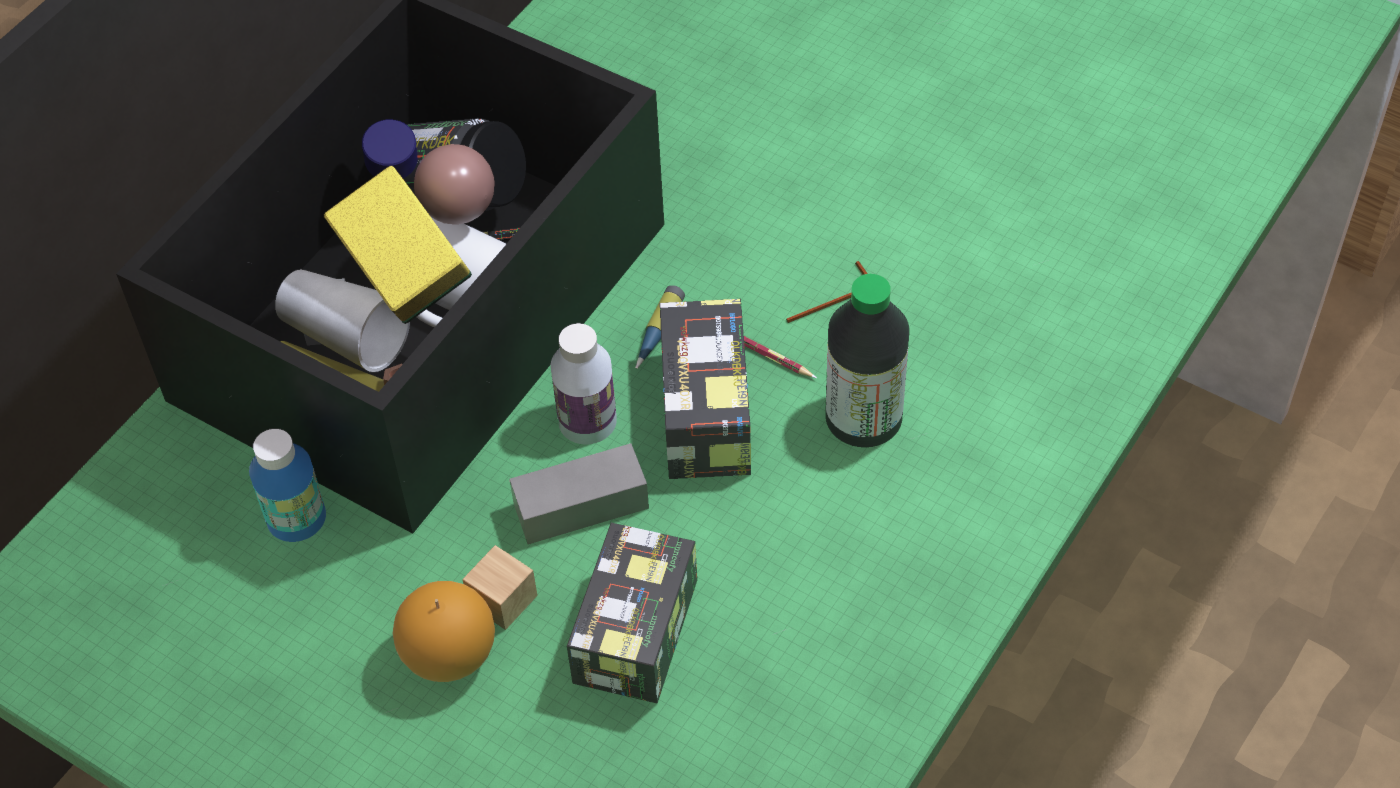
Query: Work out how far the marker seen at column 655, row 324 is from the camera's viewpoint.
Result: 1.84 metres.
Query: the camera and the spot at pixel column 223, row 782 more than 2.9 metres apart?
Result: Nope.
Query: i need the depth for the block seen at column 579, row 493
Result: 1.72 metres.
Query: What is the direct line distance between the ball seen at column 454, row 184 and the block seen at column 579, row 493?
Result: 0.28 metres.
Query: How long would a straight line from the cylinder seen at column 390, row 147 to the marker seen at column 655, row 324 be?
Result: 0.27 metres.
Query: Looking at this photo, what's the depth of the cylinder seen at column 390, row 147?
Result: 1.84 metres.
